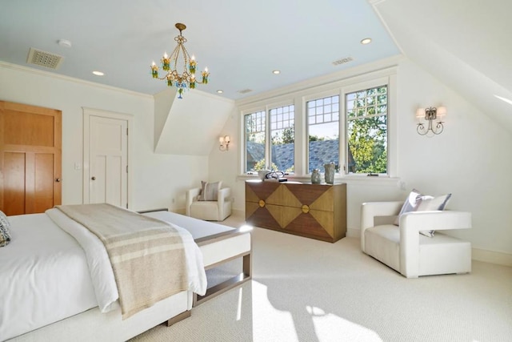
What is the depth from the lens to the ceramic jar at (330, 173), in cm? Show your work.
Opposite edges: (329, 162), (331, 184)
True size parallel to the image plane: about 34.9 cm
Apparent size = sqrt((331 - 329)^2 + (184 - 162)^2) = 22 px
Focal length: about 240 px
Depth = focal length * true size / apparent size = 240 * 34.9 / 22 = 380.7 cm
